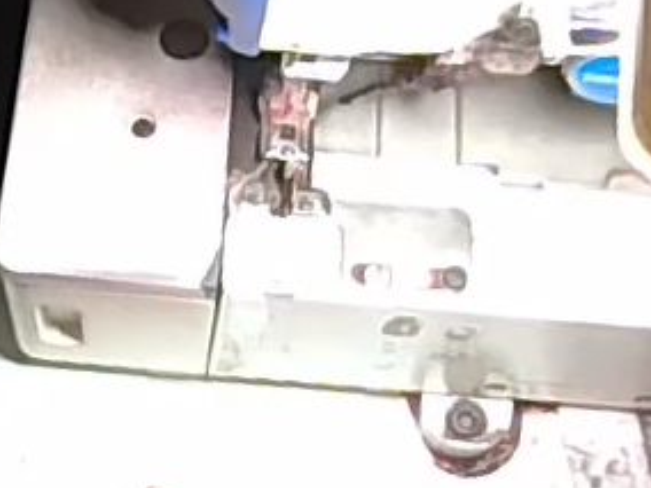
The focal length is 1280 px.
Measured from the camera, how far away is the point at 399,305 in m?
0.438

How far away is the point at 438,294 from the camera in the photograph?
43.8cm

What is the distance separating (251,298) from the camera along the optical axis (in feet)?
1.420

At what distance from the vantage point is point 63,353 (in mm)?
485

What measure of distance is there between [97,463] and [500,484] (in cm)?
16.3

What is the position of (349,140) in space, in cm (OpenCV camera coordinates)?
(0.7, -3.6, 45.8)

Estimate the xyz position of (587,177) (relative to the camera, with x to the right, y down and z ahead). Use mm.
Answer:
(88, -22, 463)

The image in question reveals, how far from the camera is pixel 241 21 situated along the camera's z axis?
36.8 centimetres

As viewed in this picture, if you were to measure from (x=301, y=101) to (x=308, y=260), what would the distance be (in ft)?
0.186

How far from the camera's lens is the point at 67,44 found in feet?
1.515

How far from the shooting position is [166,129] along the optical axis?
453mm

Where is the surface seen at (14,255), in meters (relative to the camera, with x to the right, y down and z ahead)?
(-0.106, 0.004, 0.426)

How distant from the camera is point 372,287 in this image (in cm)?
43.5

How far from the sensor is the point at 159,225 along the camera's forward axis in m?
0.438
